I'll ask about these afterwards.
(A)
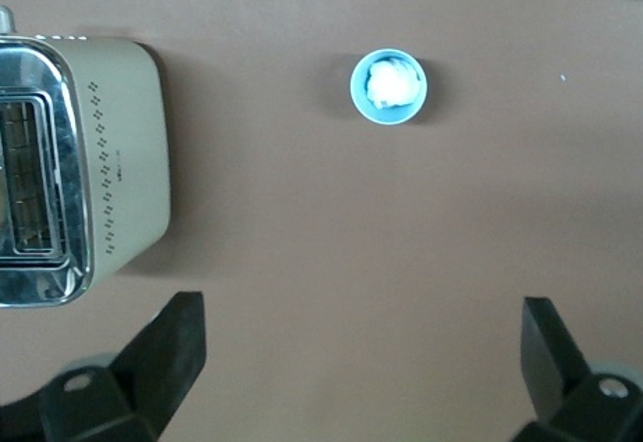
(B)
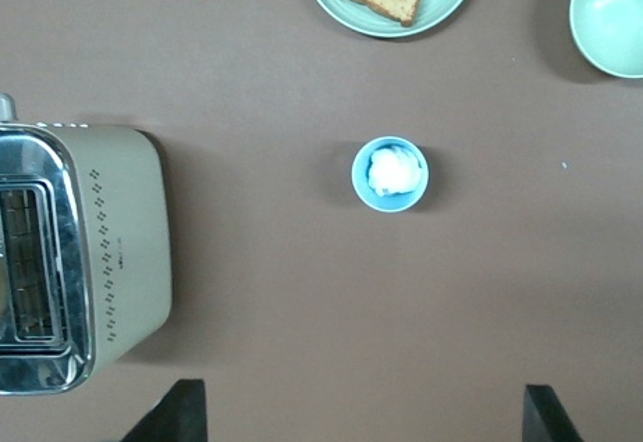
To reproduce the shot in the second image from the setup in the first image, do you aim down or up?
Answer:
up
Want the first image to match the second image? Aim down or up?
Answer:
up
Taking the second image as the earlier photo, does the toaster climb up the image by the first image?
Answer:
yes
